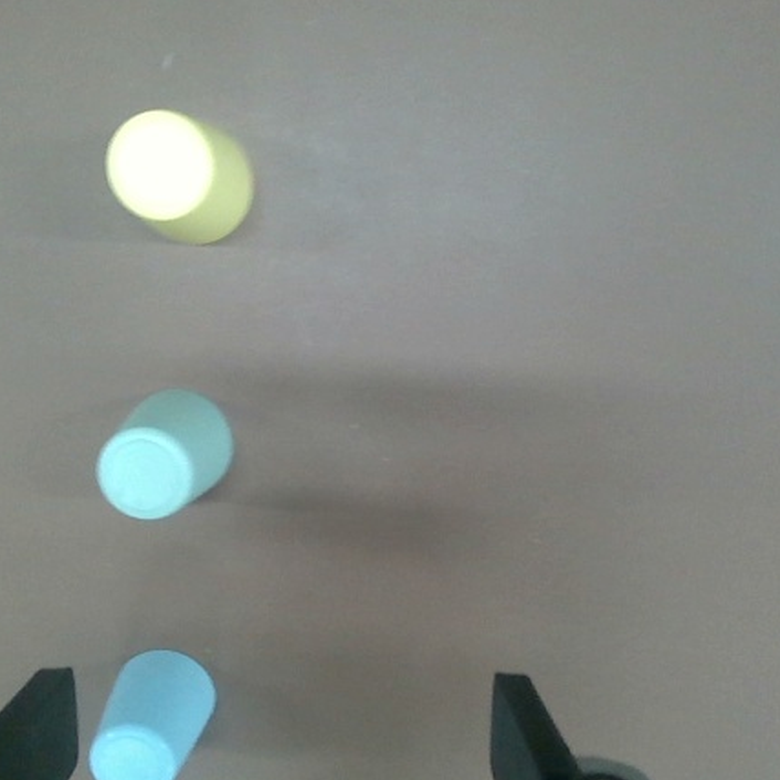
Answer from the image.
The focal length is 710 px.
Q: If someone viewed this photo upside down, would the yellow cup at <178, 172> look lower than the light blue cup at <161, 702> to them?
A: yes
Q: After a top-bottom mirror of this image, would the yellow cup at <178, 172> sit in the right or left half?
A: left
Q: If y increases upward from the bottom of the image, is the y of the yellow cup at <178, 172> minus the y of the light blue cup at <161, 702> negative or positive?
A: positive
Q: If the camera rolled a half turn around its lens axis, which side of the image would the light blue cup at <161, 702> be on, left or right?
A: right
